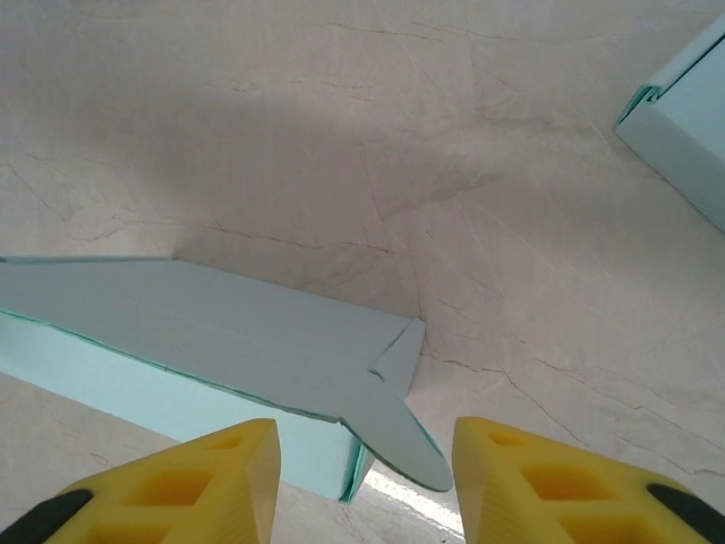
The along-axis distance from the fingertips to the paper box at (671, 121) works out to 10.6 cm.
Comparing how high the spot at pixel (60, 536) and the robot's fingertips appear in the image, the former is lower.
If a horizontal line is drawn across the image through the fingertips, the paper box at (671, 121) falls above it.
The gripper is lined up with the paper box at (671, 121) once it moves 11.5 cm right and 5.1 cm up.
